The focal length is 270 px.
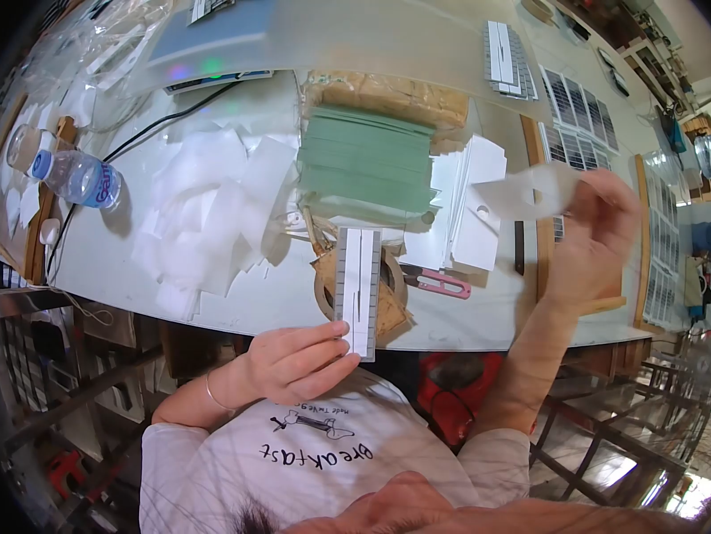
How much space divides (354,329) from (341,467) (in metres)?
0.148

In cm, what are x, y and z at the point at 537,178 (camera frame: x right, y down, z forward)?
(14.4, -7.2, 17.4)

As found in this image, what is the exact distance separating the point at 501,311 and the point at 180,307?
42.1cm

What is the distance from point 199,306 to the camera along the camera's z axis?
11.44 inches

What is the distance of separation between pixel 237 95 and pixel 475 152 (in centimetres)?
31.6

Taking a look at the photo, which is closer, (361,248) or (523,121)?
(361,248)

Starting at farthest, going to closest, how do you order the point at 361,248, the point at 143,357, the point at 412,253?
the point at 143,357, the point at 412,253, the point at 361,248

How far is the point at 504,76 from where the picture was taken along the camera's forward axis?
0.699ft

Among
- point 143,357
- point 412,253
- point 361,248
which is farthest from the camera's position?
point 143,357

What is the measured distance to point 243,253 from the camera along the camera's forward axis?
29.4 centimetres

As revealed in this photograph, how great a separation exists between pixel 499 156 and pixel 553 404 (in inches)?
40.37

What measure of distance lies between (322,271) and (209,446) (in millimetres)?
249

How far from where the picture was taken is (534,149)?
32.9cm

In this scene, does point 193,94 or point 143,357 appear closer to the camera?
point 193,94

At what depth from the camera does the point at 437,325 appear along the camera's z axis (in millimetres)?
327

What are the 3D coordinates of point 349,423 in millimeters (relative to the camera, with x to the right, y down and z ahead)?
(-9, 183, 282)

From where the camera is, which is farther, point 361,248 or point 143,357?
point 143,357

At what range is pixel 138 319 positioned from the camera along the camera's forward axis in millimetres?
622

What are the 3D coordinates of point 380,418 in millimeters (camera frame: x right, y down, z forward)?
(28, 185, 296)

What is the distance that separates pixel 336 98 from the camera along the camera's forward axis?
25.2cm

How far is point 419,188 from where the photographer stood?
290 millimetres

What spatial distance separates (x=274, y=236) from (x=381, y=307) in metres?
0.141

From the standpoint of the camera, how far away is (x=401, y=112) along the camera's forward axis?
260mm
